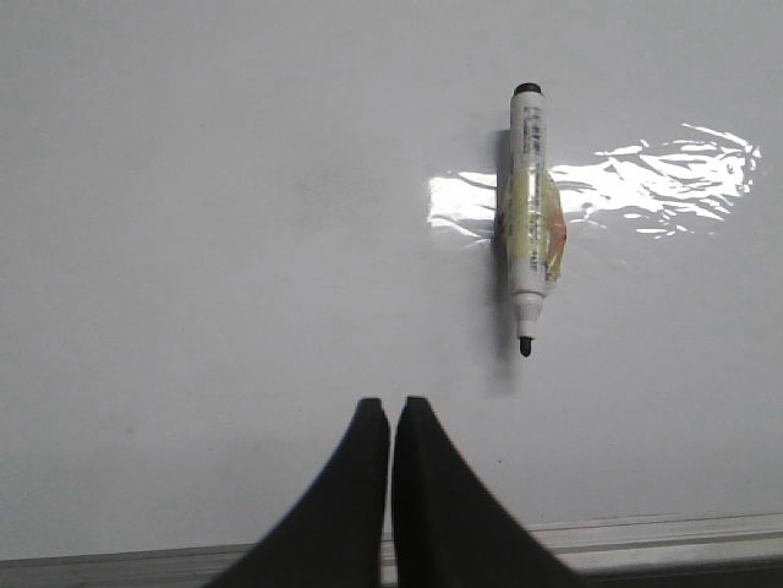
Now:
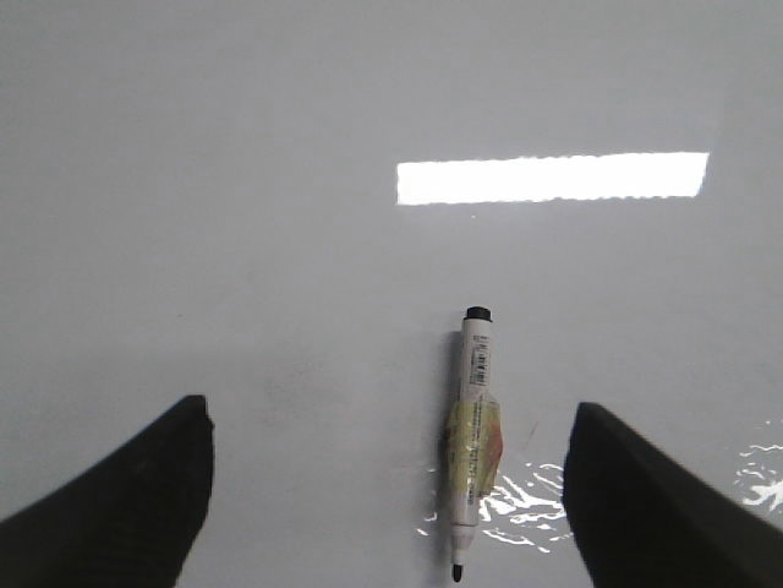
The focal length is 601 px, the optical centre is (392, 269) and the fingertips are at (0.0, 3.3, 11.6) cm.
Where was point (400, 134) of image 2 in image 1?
out of view
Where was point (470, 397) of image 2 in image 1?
[525, 165]
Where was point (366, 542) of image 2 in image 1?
[417, 337]
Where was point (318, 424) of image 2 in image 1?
[357, 222]
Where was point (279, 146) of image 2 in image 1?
out of view
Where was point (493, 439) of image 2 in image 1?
[555, 216]
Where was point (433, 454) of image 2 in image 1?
[487, 248]
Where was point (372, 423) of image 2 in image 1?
[416, 219]
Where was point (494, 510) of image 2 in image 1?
[562, 303]
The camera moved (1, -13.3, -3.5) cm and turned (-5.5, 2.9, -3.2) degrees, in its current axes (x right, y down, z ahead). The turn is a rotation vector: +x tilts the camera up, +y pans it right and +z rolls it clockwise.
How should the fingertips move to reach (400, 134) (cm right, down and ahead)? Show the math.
In image 1: out of view, so can't triangulate
Depth ~ 36.0 cm
Right of the camera = (x - centre x) * depth / focal length = (400 - 392) * 36.0 / 601 = 0.5 cm
Down from the camera = (y - centre y) * depth / focal length = (134 - 269) * 36.0 / 601 = -8.1 cm
Offset = (right, down, depth) - fingertips = (0.5, -8.1, 36.0) - (0.0, 3.3, 11.6) = (0.5, -11.4, 24.4) cm
Between the fingers? no
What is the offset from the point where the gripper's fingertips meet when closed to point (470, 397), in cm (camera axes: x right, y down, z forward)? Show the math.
In image 1: (525, 165)
Lens distortion: small
Corrected for the turn = (525, 165) rotated by (5.5, -2.9, 3.2) degrees = (503, 113)
Disparity in y = 113 - 397 = -284 px
Pixels from centre = 113 - 269 = -156 px
Depth = (focal length * move down - pixels from centre * move ahead) / disparity = (601 * (-13.3) - (-156) * (-3.5)) / (-284) = (-7993.3 - 546) / (-284) = -8539.3 / (-284) = 30.1 cm
Right of the camera = (x - centre x) * depth / focal length = (470 - 392) * 30.1 / 601 = 3.9 cm
Down from the camera = (y - centre y) * depth / focal length = (397 - 269) * 30.1 / 601 = 6.4 cm
Offset = (right, down, depth) - fingertips = (3.9, 6.4, 30.1) - (0.0, 3.3, 11.6) = (3.9, 3.1, 18.5) cm
Between the fingers? no
